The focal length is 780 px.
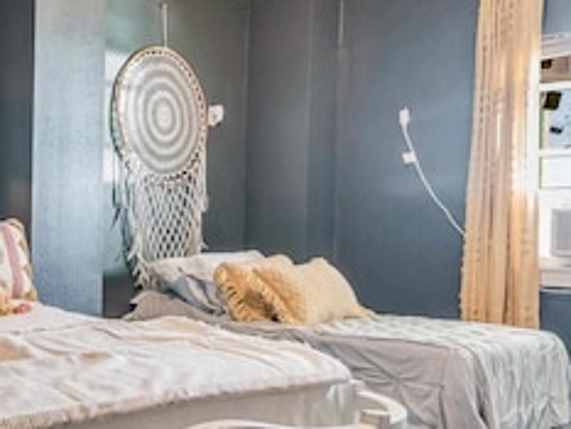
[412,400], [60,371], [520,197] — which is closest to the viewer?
[60,371]

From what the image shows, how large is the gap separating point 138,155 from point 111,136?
0.18 m

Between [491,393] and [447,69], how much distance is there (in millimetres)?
2052

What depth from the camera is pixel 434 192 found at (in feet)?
14.7

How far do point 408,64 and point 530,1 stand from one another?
2.25 ft

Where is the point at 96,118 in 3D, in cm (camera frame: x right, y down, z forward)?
(-81, -41, 329)

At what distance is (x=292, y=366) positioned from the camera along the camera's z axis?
1785 mm

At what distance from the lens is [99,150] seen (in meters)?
3.30

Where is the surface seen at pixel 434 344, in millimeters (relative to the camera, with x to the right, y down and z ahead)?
(493, 458, 2971)

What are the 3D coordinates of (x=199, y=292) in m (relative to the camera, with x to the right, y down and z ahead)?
(-0.39, 0.35, 3.54)

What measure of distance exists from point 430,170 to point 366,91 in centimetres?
60

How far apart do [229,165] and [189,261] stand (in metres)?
1.11

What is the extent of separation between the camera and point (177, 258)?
159 inches

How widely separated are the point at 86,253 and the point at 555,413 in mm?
1916

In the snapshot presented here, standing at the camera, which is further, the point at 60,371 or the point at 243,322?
the point at 243,322

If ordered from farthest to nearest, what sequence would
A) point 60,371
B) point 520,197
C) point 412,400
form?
point 520,197, point 412,400, point 60,371

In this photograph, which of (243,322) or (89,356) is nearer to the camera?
(89,356)

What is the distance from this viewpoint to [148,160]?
4.02 metres

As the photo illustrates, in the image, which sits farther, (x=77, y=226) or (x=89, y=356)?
(x=77, y=226)

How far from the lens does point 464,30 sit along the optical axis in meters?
4.40

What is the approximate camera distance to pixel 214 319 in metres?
3.41

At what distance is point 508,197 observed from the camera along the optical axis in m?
4.11

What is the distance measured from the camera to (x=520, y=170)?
4.09m
